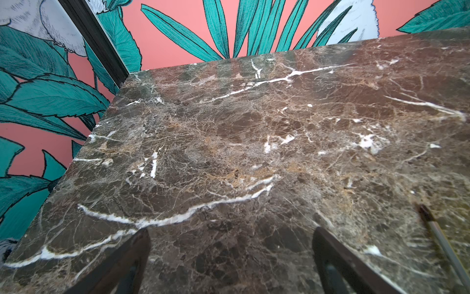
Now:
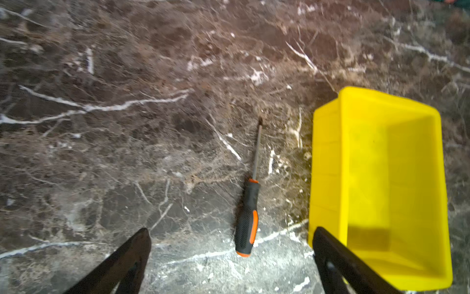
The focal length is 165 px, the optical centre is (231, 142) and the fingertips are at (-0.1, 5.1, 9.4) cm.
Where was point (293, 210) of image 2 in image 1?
out of view
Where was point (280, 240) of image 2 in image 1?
out of view
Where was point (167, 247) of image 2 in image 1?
out of view
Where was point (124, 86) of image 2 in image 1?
[188, 186]
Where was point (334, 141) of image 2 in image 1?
out of view
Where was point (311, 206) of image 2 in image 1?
out of view
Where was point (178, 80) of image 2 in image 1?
[255, 167]
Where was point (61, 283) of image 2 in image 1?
out of view
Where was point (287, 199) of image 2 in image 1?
out of view
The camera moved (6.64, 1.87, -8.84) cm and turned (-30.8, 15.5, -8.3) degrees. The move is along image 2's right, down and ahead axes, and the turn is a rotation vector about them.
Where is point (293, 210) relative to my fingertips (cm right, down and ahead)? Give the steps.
Same point in image 1: out of view, so can't triangulate
Depth: about 27.3 cm
Right of the camera: about 10.3 cm
Down from the camera: about 10.5 cm
Offset = (right, down, depth) - fingertips = (10.3, 10.5, 27.3) - (-0.1, 5.1, 9.4) = (10.4, 5.4, 17.9) cm
Between the fingers? no
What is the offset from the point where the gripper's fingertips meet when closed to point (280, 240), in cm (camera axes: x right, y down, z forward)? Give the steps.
Same point in image 1: out of view, so can't triangulate
Depth: about 26.3 cm
Right of the camera: about 7.8 cm
Down from the camera: about 14.7 cm
Offset = (right, down, depth) - fingertips = (7.8, 14.7, 26.3) - (-0.1, 5.1, 9.4) = (7.9, 9.6, 16.9) cm
Between the fingers? no
